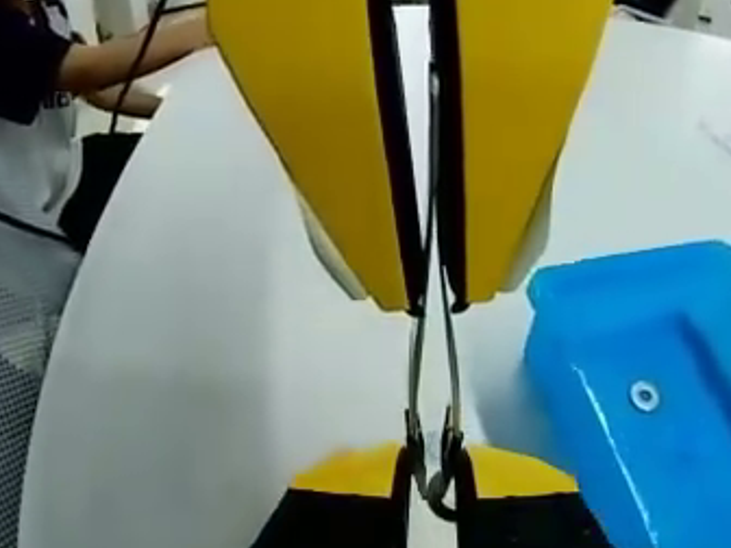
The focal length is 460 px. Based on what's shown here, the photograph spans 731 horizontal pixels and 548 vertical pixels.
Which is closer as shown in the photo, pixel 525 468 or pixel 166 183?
pixel 525 468

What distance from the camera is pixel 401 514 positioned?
8.2cm

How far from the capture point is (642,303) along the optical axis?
19.9cm

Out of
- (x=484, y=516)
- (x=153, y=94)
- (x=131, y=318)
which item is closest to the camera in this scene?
(x=484, y=516)

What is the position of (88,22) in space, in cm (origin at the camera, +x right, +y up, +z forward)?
(-216.7, 177.1, 260.6)

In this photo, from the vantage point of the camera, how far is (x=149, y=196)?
31.8 centimetres

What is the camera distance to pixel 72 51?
1.554ft

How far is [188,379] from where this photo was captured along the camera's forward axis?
0.691 feet

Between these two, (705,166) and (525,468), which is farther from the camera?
(705,166)

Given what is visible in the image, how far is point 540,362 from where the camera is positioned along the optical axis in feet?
0.596

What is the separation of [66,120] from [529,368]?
2.549ft

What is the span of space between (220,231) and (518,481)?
24.7 cm

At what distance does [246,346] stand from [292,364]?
0.086ft

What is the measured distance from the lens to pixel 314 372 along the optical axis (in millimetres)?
211

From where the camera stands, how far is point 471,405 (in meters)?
0.195

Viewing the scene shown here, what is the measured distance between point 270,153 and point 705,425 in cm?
34.2

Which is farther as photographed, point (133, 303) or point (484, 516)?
point (133, 303)

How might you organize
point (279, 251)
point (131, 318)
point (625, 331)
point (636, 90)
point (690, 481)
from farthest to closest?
point (636, 90) → point (279, 251) → point (131, 318) → point (625, 331) → point (690, 481)

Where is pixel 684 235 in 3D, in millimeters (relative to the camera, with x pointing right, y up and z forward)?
(218, 24, 262)

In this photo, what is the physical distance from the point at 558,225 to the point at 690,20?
4.096 metres

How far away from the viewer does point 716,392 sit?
176mm

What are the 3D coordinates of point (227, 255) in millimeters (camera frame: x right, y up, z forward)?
(-84, 10, 270)

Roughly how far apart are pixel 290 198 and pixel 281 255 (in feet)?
0.180
